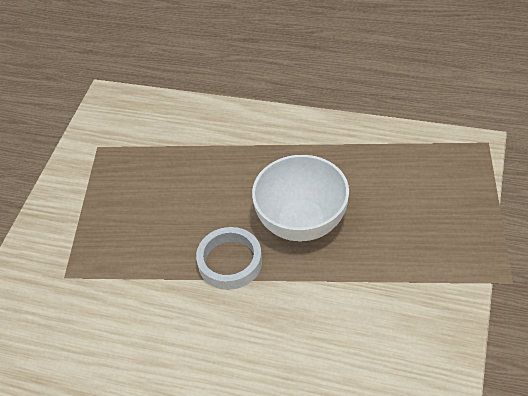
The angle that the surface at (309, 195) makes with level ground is 40 degrees.
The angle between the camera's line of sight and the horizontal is 51 degrees.
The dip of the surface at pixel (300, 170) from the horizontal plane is 73 degrees.
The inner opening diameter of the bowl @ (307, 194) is 5.3in.
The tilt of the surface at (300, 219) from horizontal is 0 degrees.
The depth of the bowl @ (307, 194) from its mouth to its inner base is 2.6in.
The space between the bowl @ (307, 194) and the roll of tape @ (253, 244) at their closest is 0.9in.
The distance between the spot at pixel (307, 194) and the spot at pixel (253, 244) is 5.2in.
